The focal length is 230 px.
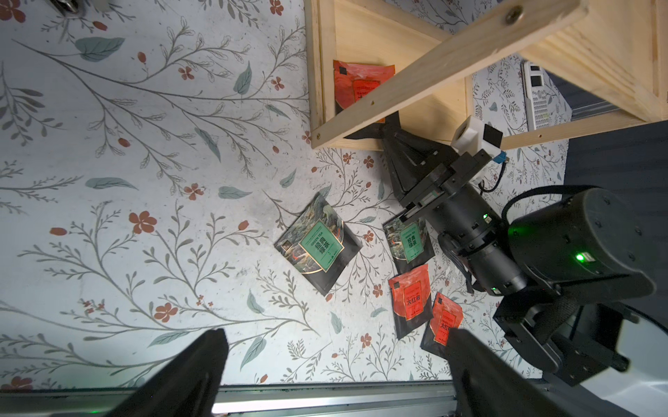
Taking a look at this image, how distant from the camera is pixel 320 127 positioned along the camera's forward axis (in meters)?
0.258

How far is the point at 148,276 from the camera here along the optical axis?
20.3 cm

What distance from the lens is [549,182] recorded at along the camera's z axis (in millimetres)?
610

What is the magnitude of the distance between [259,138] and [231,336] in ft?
0.635

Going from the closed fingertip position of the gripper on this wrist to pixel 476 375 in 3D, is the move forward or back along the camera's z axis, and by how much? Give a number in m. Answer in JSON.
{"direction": "back", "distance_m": 0.020}

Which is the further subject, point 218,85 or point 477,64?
point 218,85

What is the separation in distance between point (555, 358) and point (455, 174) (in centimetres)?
16.9

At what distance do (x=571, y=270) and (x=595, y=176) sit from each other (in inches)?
29.69

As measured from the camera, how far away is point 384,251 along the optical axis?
33.5 cm

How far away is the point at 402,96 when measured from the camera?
153 millimetres

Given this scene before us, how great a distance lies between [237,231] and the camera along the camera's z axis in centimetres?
23.9

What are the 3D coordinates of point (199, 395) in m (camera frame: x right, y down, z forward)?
(-0.047, 0.061, 0.081)

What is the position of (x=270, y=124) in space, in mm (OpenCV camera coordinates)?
(-69, -87, 257)

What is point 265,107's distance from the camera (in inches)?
10.01

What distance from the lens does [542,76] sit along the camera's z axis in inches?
21.93

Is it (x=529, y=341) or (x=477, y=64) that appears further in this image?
(x=529, y=341)

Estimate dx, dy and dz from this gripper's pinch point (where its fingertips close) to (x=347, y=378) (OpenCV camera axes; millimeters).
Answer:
(18, 157, 209)

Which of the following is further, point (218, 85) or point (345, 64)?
point (345, 64)

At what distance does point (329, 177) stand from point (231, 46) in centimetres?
16.4

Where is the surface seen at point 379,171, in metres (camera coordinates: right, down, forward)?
(0.065, -0.050, 0.332)

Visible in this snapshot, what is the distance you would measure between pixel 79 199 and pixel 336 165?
0.237 m

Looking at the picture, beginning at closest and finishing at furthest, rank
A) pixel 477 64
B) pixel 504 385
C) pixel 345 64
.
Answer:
pixel 504 385, pixel 477 64, pixel 345 64

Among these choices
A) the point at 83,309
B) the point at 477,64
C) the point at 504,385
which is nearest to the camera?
the point at 504,385

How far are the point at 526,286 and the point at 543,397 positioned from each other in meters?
0.198

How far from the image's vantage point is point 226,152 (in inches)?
9.24

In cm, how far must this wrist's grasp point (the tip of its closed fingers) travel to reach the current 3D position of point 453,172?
18.2

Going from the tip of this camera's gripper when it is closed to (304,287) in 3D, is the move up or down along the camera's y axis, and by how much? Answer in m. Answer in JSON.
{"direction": "down", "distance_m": 0.037}
